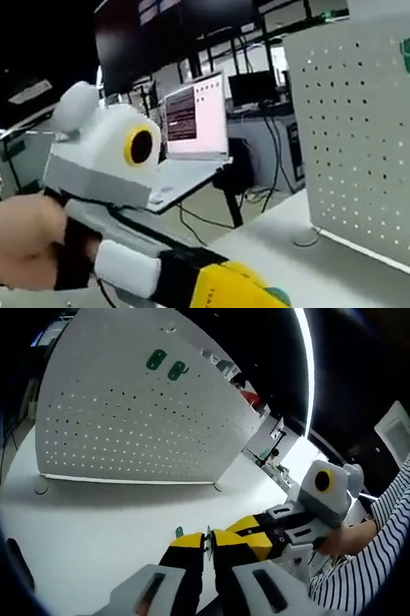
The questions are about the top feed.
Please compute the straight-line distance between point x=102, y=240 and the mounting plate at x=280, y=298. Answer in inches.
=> Roughly 3.8 in.
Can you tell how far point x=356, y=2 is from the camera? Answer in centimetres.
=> Approximately 204.7 cm.
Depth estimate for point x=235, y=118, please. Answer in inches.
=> 110.2 in.
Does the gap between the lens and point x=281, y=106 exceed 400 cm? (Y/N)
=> N
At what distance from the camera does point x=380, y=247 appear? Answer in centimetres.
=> Roughly 31.0 cm from the viewpoint.
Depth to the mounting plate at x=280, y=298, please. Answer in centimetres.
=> Approximately 10.4 cm.
